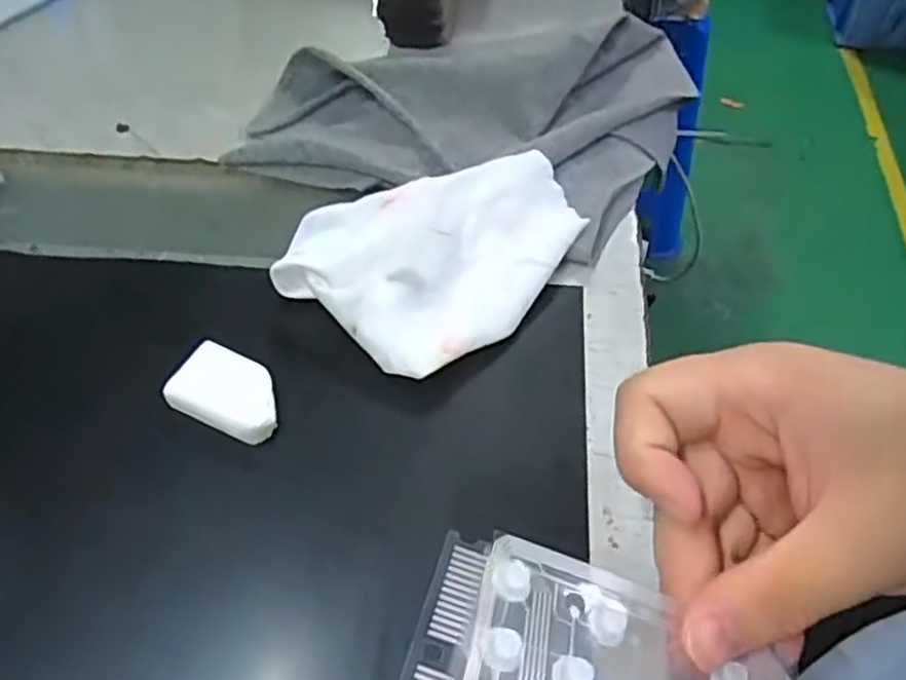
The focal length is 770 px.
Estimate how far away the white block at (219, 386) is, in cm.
26.7
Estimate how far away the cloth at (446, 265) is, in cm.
30.3
